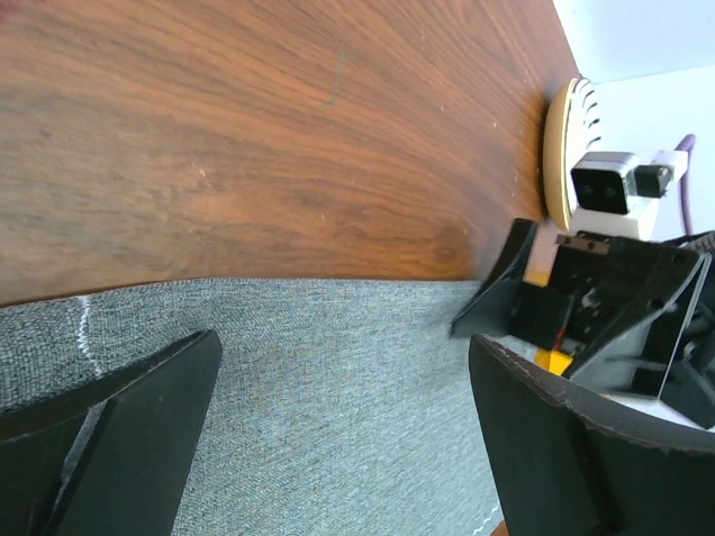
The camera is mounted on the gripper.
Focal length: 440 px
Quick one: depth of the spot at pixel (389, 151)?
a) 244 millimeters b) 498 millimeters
a

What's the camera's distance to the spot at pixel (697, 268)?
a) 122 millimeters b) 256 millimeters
b

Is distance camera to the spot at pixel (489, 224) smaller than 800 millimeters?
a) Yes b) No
a

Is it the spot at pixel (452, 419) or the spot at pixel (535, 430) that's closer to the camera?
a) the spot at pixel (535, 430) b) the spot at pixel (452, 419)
a

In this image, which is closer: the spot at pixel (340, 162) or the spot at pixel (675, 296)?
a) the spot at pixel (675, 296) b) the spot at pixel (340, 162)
b

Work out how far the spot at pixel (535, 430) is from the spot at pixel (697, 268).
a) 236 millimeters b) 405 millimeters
a

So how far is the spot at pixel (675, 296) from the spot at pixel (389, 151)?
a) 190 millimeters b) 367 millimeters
a

